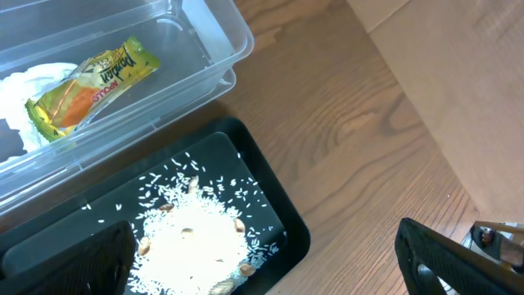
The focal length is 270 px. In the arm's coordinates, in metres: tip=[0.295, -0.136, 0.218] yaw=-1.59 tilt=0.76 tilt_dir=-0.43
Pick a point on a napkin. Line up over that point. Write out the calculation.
Napkin: pixel (24, 91)
Going straight down, the gripper lands at: (190, 224)
Error right in the image: about -0.159 m
Error up in the image: about 0.118 m
Image right, in the arm's axes = (cos(yaw), sin(yaw)) = (cos(-1.59), sin(-1.59)) = (-0.019, -1.000)
Image up, in the arm's axes = (-sin(yaw), cos(yaw)) = (1.000, -0.019)
Move = error right * image right + error up * image up = -0.159 * (-0.019, -1.000) + 0.118 * (1.000, -0.019) = (0.121, 0.157) m
Goal = tip + move = (0.295, -0.136) + (0.121, 0.157) = (0.416, 0.021) m
Distance to move = sqrt(0.121^2 + 0.157^2) = 0.198 m
Lined up to begin with (within 0.02 m)? 0.198 >= 0.02, so no
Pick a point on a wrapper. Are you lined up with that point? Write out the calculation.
Wrapper: pixel (91, 82)
Going straight down, the gripper lands at: (190, 224)
Error right in the image: about -0.110 m
Error up in the image: about 0.137 m
Image right, in the arm's axes = (cos(yaw), sin(yaw)) = (cos(-1.59), sin(-1.59)) = (-0.019, -1.000)
Image up, in the arm's axes = (-sin(yaw), cos(yaw)) = (1.000, -0.019)
Move = error right * image right + error up * image up = -0.110 * (-0.019, -1.000) + 0.137 * (1.000, -0.019) = (0.139, 0.107) m
Goal = tip + move = (0.295, -0.136) + (0.139, 0.107) = (0.434, -0.029) m
Distance to move = sqrt(0.139^2 + 0.107^2) = 0.175 m
Lined up (within 0.02 m)? 0.175 >= 0.02, so no
